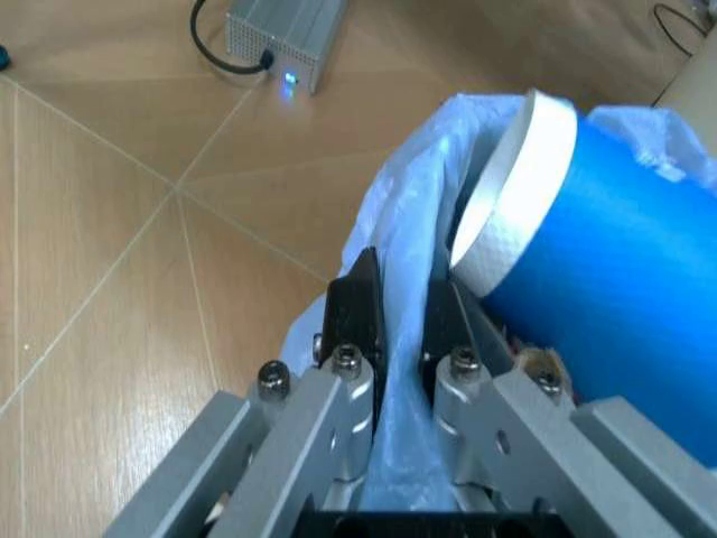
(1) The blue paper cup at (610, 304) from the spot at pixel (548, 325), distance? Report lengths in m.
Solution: 0.019m
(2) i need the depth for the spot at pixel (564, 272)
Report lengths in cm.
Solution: 11.4cm
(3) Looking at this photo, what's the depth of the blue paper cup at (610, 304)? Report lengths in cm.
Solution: 11.2cm
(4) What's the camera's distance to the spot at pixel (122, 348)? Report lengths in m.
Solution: 0.315m
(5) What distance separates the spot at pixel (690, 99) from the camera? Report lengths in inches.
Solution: 18.3in
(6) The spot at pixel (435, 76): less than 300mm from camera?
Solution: No
